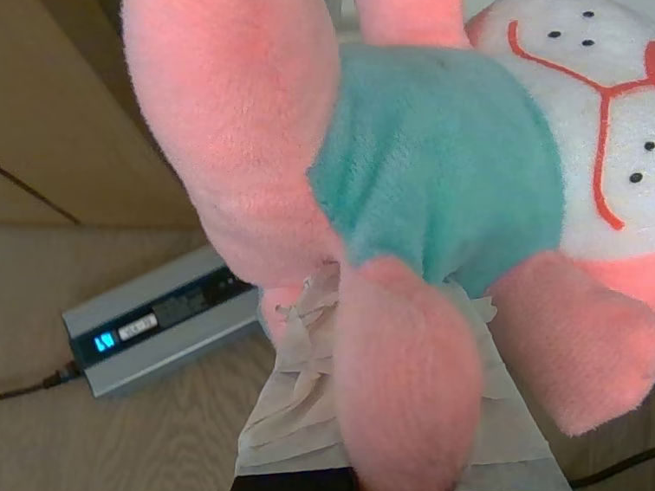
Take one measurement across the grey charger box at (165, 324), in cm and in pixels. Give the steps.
Physical size ≈ 11.0 cm
Opposite edges: (142, 275), (184, 363)
Apparent size = √((184 - 142)² + (363 - 275)²) = 98 px
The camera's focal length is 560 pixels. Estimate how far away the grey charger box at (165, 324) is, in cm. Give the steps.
Distance = focal length × physical size / apparent size = 560 × 11.0 / 98 = 62.9 cm
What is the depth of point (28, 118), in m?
0.42
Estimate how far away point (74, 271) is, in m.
0.69
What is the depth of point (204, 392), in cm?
65.9
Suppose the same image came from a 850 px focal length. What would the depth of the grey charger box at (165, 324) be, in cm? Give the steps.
Distance = focal length × physical size / apparent size = 850 × 11.0 / 98 = 95.4 cm
